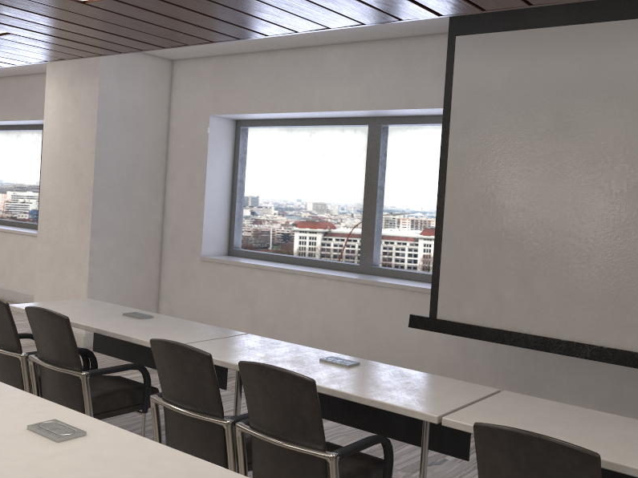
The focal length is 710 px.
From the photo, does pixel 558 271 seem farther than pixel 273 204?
No

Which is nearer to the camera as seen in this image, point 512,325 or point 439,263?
point 512,325

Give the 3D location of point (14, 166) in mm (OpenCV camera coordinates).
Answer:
(-4312, -1030, 10161)

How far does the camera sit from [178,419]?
3104 millimetres

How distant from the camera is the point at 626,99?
4.08 meters

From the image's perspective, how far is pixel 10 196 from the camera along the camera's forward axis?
10211 millimetres

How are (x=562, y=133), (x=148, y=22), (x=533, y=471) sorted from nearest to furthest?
(x=533, y=471), (x=148, y=22), (x=562, y=133)

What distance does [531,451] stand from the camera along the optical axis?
203 cm

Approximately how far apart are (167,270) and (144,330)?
3.63m

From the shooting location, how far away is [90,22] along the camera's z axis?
3.95 m

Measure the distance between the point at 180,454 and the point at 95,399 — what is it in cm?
170

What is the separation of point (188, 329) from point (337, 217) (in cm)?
286

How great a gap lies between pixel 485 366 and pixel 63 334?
3.11 m

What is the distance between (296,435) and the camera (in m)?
2.68

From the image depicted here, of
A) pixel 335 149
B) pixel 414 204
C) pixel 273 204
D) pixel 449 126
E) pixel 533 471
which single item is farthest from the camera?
pixel 273 204

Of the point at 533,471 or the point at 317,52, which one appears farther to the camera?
the point at 317,52

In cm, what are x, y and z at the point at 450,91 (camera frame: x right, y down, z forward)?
(89, -101, 478)

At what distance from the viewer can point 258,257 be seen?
723 centimetres

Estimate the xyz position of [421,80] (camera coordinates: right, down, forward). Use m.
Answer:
(0.82, -1.27, 5.64)

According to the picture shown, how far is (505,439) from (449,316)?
274 cm

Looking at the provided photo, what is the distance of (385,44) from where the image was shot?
5846 mm

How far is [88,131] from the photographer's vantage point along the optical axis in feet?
22.6

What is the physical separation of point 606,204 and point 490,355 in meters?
1.62
